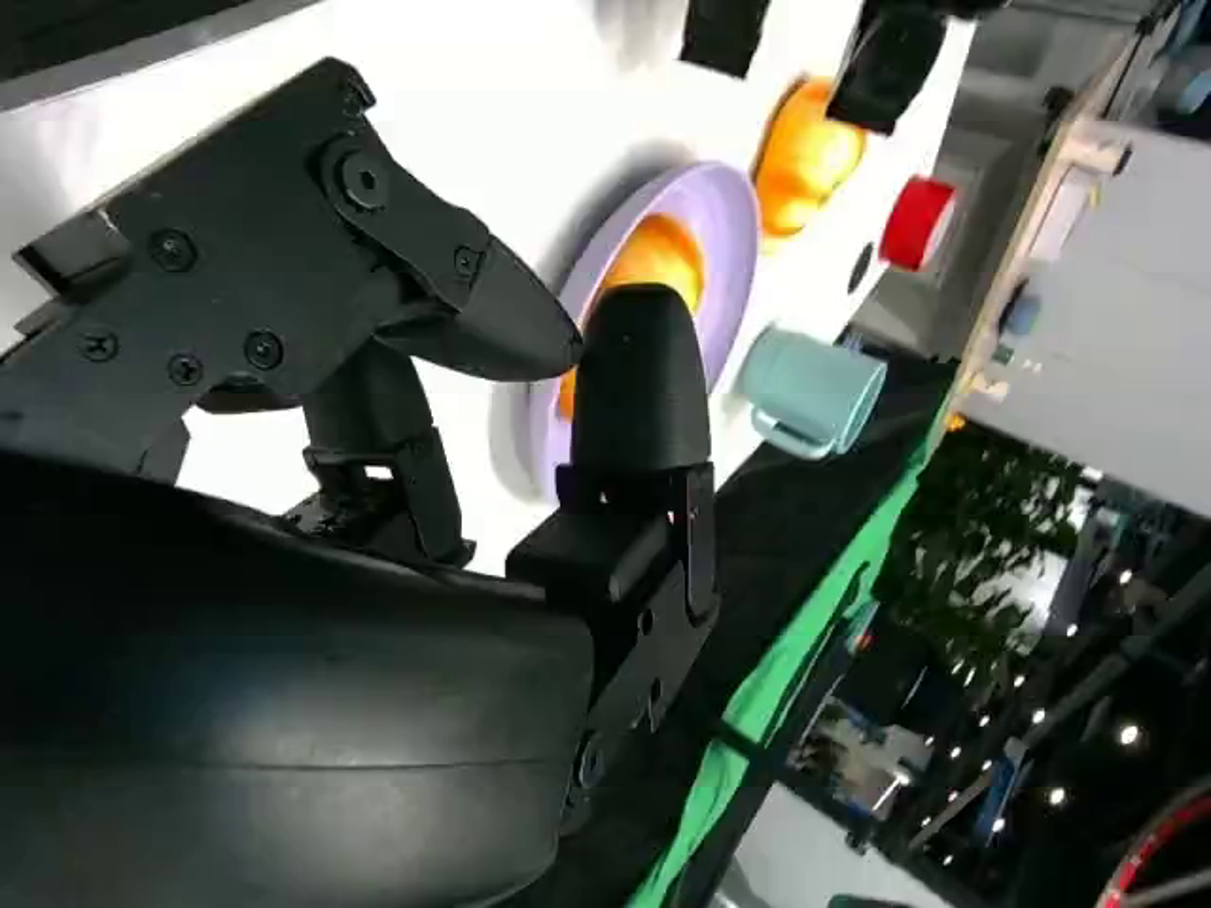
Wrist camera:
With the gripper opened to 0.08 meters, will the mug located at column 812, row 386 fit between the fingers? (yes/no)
No.
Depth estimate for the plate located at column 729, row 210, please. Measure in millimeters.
397 millimeters from the camera.
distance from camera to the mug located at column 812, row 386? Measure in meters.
The mug located at column 812, row 386 sits about 0.567 meters away.
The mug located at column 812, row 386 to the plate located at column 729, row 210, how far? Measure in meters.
Approximately 0.209 meters.
